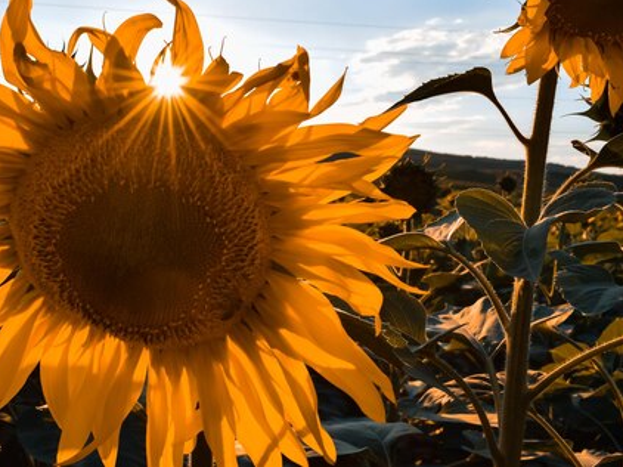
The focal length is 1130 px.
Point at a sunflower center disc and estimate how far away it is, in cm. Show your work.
Location: (142, 232)
Opposite edges: (21, 191), (266, 271)
Size in pixels = √((266 - 21)² + (271 - 191)²) = 258 px
Physical size ≈ 14.6 cm
Depth = focal length × physical size / size in pixels = 1130 × 14.6 / 258 = 63.9 cm
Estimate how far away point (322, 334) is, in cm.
63.1
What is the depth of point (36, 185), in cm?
65.8
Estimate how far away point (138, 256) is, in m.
0.621
